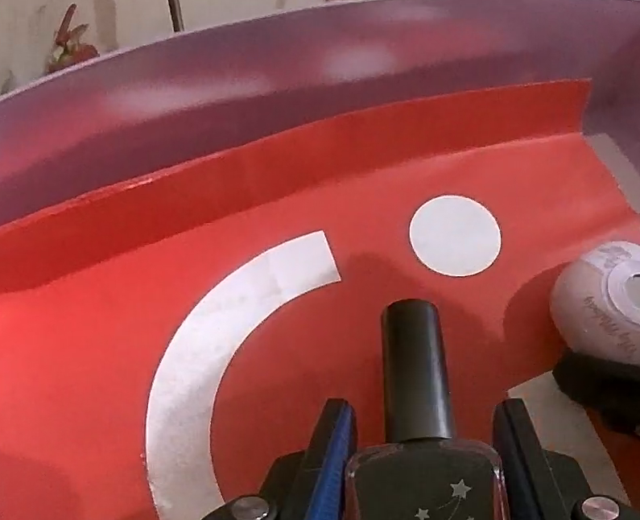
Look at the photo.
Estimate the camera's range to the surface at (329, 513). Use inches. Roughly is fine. 3 in from the camera.
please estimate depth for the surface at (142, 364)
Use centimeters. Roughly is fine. Around 15 cm.
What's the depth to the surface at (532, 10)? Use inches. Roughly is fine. Approximately 6 in.
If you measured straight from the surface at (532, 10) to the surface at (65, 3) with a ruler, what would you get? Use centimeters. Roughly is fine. My estimate is 109 cm.
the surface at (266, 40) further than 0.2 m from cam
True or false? false
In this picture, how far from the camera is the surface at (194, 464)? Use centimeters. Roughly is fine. 13 cm from the camera.
